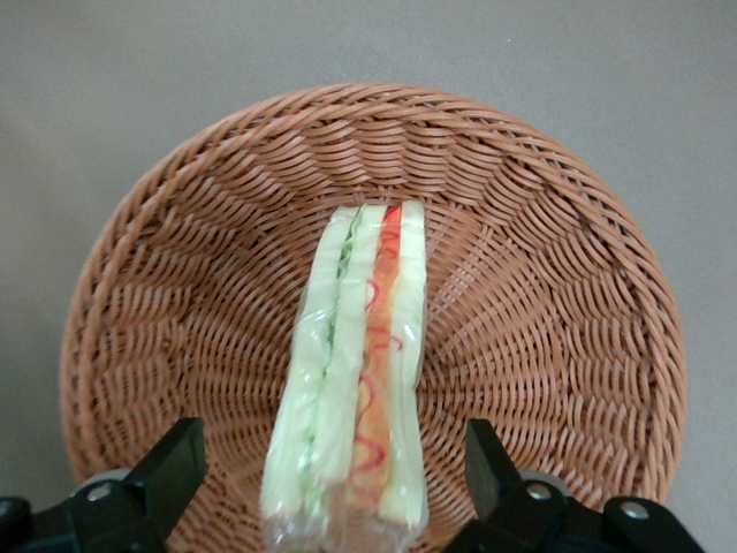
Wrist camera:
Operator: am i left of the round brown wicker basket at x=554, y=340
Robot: yes
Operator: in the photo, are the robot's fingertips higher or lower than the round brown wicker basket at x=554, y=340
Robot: lower
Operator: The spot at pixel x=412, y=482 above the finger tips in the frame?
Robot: no
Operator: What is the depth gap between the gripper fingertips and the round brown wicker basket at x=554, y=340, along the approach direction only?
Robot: approximately 8.1 cm
